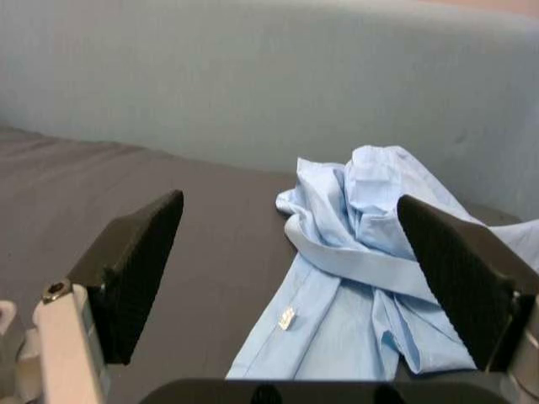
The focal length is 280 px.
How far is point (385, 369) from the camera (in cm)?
33.3
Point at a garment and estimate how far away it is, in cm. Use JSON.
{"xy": [362, 300], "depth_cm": 41.0}
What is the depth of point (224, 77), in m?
0.735
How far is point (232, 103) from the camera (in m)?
0.751
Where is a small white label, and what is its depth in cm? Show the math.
Pixel: (287, 317)
Endpoints: (281, 327), (292, 308)
Apparent span = √((292 − 281)² + (327 − 308)²) = 22 px
Physical span ≈ 2.9 cm
Distance = focal length × physical span / apparent span = 280 × 2.9 / 22 = 36.9 cm
